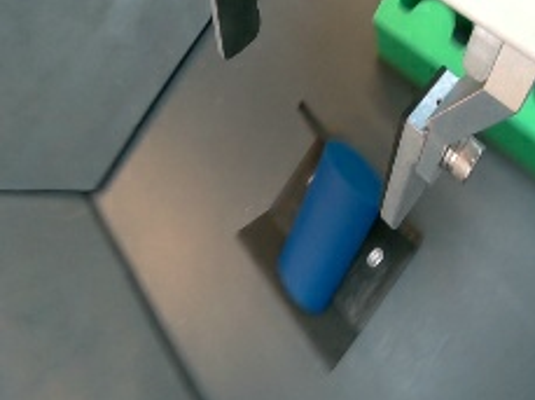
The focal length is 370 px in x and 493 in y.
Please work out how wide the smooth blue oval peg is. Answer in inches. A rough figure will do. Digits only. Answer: 2
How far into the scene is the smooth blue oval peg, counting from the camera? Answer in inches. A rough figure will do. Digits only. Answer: 10
